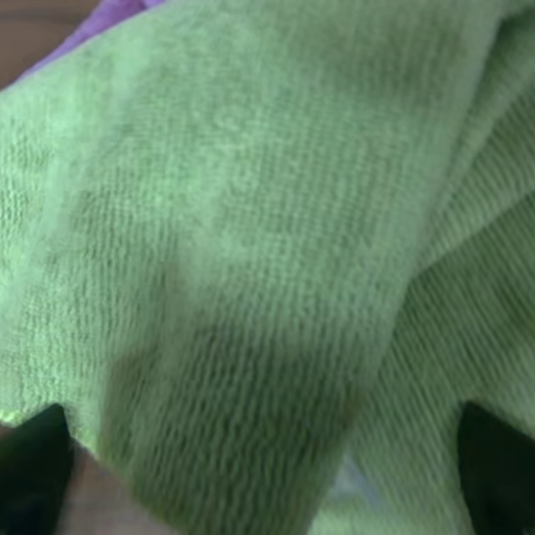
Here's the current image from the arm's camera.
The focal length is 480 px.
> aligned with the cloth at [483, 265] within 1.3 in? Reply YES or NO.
NO
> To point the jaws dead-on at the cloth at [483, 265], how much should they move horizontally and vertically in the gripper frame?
right 2.1 in, up 1.0 in
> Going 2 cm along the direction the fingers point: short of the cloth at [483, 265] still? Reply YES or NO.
YES
